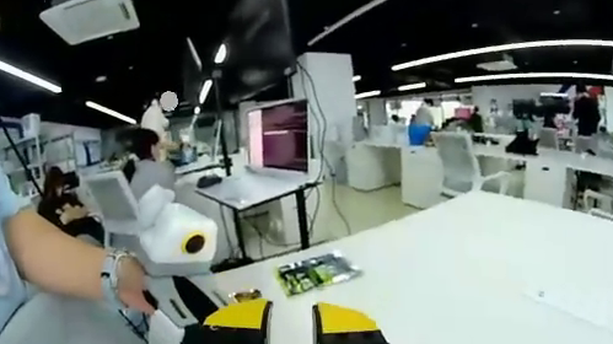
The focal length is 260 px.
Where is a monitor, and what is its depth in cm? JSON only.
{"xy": [279, 124], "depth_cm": 82.7}
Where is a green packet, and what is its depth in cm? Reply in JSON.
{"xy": [304, 275], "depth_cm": 50.1}
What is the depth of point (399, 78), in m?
4.856
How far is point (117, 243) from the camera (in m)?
1.274
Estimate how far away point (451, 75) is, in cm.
453.7
